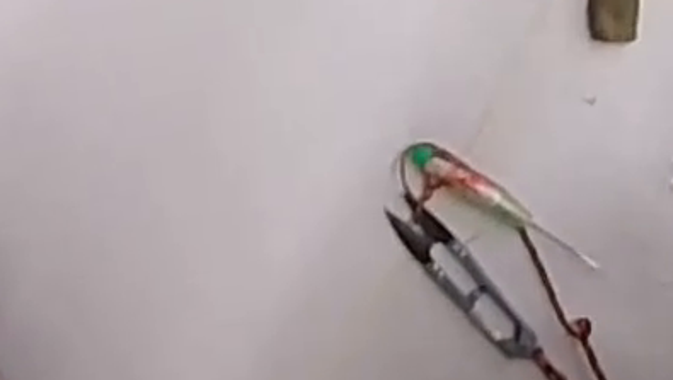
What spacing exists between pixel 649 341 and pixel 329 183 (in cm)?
18.7

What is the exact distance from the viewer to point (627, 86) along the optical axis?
575 millimetres

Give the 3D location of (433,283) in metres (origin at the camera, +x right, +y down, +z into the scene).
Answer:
(0.051, 0.050, 0.602)

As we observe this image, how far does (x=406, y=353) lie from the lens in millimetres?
607

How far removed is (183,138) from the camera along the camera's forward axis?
0.629 meters

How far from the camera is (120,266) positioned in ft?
2.125

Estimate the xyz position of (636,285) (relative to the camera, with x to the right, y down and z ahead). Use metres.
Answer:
(0.155, 0.049, 0.585)

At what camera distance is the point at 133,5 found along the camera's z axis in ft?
2.029

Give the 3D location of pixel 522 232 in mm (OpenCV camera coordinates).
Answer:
(97, 22, 592)

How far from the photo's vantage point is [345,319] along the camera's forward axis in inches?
24.21

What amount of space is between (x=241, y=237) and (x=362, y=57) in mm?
121

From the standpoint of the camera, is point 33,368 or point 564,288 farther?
point 33,368

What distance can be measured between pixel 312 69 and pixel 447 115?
76 mm

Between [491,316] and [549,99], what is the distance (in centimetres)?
11.7

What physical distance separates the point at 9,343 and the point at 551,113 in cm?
33.3

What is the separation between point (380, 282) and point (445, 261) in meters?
0.036

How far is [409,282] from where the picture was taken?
23.79 inches

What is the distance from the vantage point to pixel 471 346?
0.599 meters

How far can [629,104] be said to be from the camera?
576 millimetres

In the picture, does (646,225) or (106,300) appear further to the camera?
(106,300)
